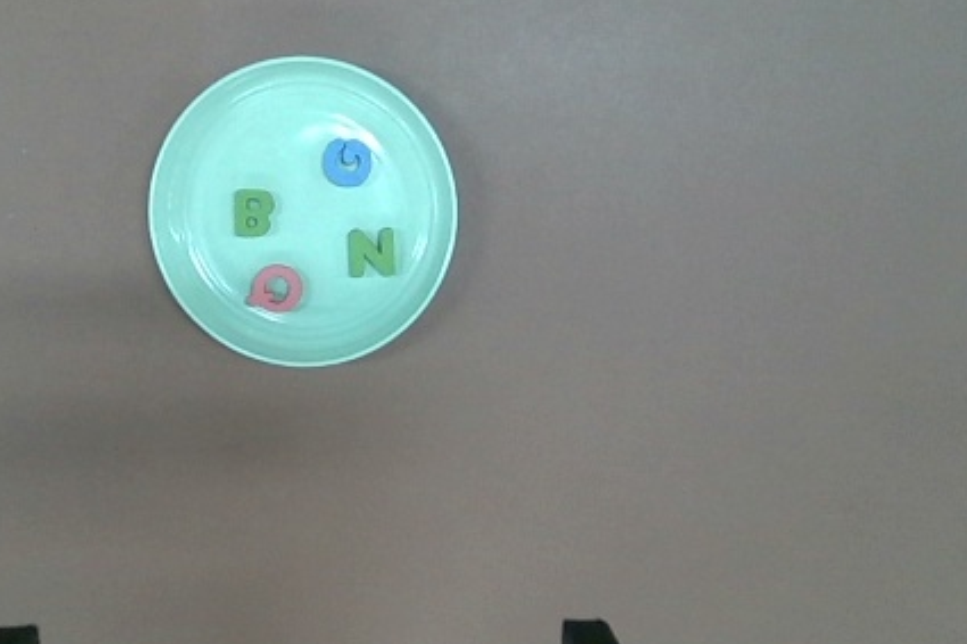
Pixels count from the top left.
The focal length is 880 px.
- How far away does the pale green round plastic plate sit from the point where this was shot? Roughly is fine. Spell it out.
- Five hundred eighty-six millimetres.
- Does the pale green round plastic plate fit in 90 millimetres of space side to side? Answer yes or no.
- No.
